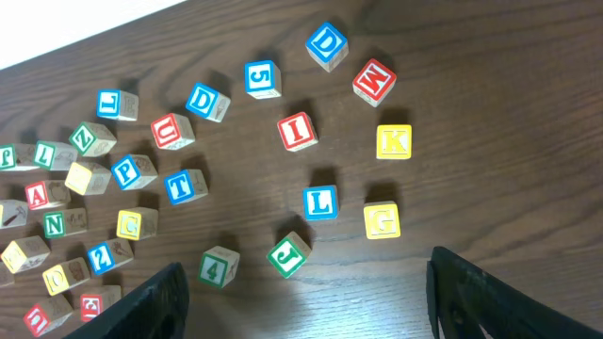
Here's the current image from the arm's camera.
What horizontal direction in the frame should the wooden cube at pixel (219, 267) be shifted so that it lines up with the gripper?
right
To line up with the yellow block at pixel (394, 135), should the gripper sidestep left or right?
right
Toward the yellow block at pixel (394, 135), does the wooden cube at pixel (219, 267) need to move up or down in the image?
up
